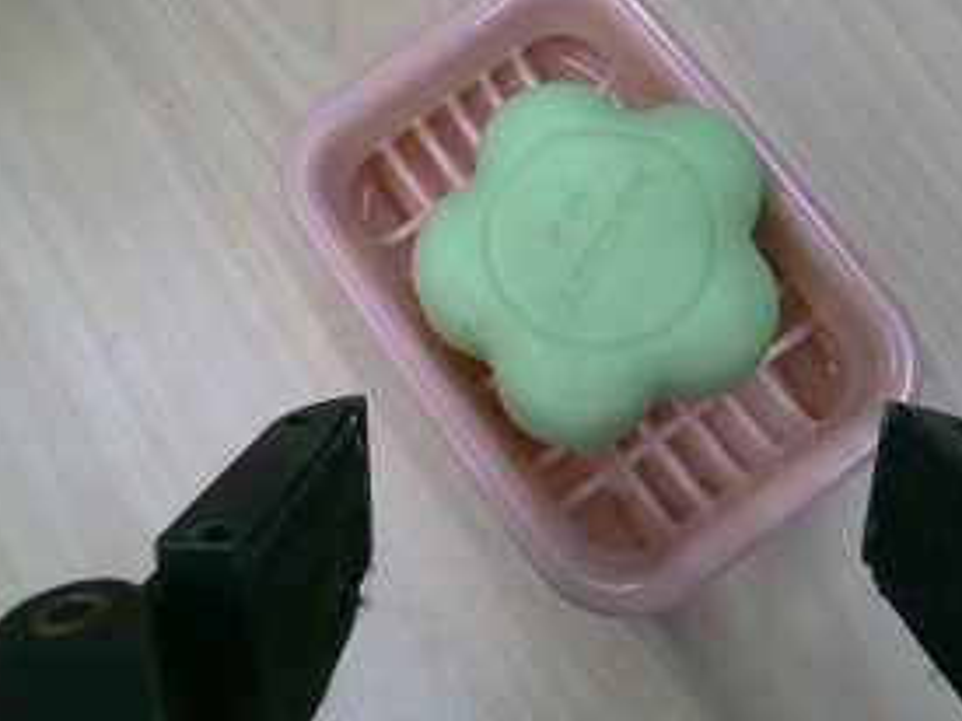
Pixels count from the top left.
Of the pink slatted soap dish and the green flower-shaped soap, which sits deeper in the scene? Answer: the pink slatted soap dish
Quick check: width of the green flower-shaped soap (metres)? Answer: 0.063 m
